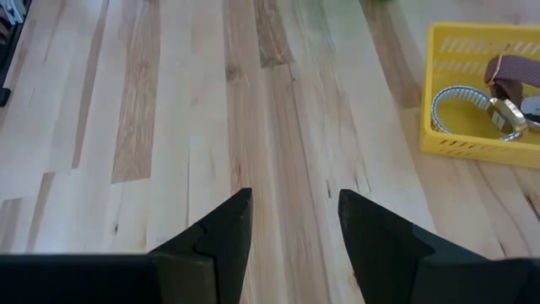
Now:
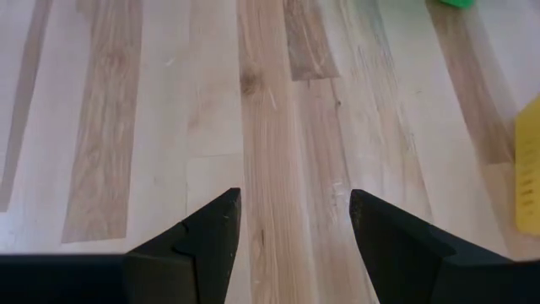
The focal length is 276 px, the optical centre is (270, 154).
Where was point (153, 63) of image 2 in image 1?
[167, 67]
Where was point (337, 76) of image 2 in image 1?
[293, 61]
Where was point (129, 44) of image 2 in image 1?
[151, 56]
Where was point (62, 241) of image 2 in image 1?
[111, 182]
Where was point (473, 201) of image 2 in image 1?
[391, 134]
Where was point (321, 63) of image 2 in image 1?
[281, 54]
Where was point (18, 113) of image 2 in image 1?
[83, 108]
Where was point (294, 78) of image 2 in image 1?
[262, 66]
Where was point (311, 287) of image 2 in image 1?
[272, 199]
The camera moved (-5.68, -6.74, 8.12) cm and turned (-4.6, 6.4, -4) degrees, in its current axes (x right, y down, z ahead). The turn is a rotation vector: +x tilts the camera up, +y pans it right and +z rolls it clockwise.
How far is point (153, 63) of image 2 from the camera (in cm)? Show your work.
Match in image 1: (167, 67)
Lens distortion: small
With the camera's turn undone = (167, 67) rotated by (4.6, -6.4, 4) degrees = (134, 28)
Parallax in y = 28 - 63 = -35 px
Pixels from centre = 28 - 154 = -126 px
Depth = (focal length * move down - pixels from centre * move ahead) / parallax = (276 * (-6.74) - (-126) * 8.12) / (-35) = (-1860.24 - (-1023.12)) / (-35) = -837.12 / (-35) = 23.9 cm
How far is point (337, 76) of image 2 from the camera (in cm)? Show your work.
Match in image 1: (293, 61)
Lens distortion: small
With the camera's turn undone = (293, 61) rotated by (4.6, -6.4, 4) degrees = (270, 37)
Parallax in x = 270 - 337 = -67 px
Pixels from centre = 270 - 270 = 0 px
Depth = (focal length * move right - pixels from centre * move ahead) / parallax = (276 * (-5.68) - 0 * 8.12) / (-67) = (-1567.68 - 0) / (-67) = -1567.68 / (-67) = 23.4 cm
